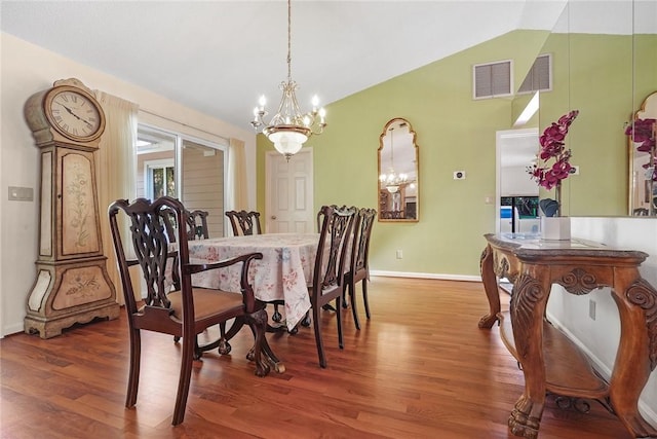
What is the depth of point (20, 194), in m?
2.53
